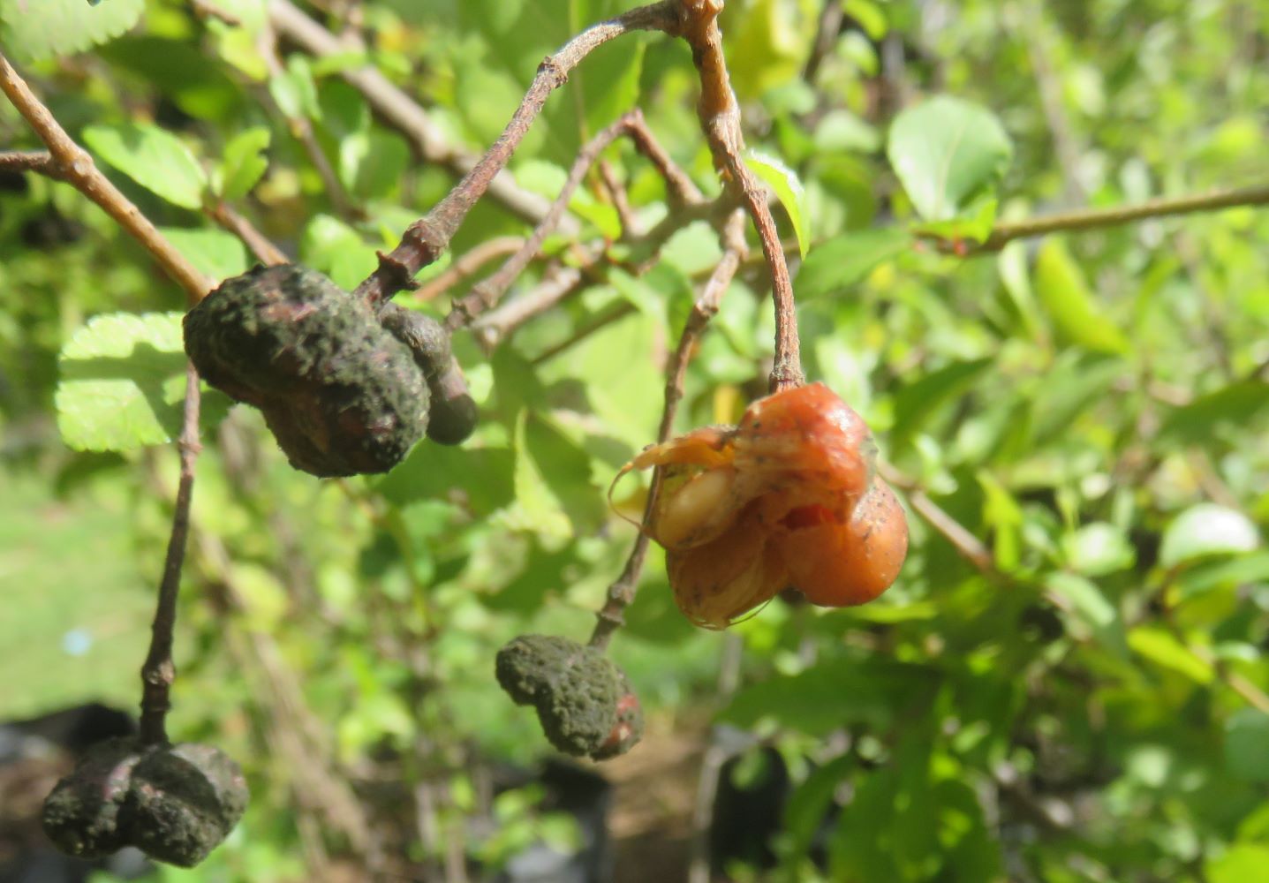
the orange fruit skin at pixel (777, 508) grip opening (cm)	2
